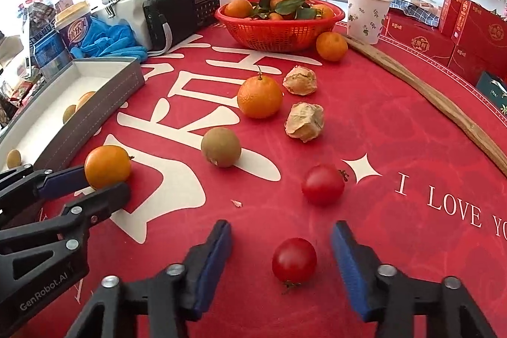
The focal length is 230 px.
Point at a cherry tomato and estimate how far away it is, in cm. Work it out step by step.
Pixel: (293, 260)
Edges: (271, 263), (317, 258)
Apparent size = sqrt((317 - 271)**2 + (263 - 258)**2) = 46 px
Real size ~ 2.2 cm
Distance = focal length * real size / apparent size = 230 * 2.2 / 46 = 11.0 cm
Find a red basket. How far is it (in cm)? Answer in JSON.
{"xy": [279, 34], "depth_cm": 22.5}
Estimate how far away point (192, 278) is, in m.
0.070
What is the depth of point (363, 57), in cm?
26.4
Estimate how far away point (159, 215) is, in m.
0.131
